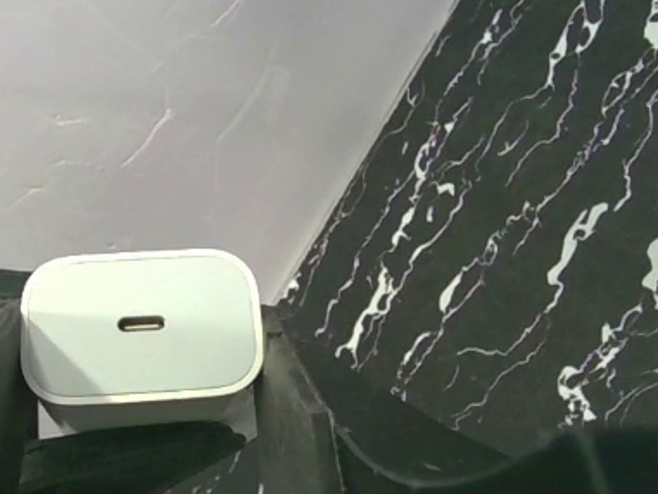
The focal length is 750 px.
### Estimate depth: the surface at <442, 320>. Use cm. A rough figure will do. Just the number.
49

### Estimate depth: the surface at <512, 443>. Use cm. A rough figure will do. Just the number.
43

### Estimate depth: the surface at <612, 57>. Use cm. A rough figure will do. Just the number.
48

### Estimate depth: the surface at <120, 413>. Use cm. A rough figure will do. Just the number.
13

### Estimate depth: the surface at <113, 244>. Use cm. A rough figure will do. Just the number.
60

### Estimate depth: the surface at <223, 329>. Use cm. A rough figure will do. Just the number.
13

